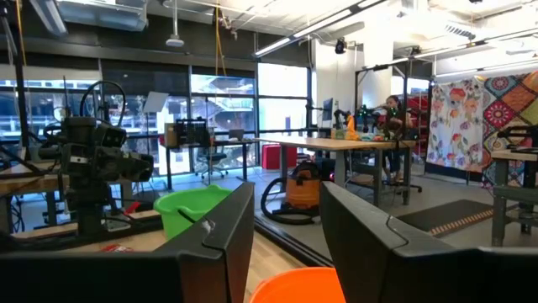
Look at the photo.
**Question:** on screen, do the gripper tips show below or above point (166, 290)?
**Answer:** above

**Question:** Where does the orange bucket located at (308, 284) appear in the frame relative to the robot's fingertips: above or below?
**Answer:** below

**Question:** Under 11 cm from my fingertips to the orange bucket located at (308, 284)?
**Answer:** no

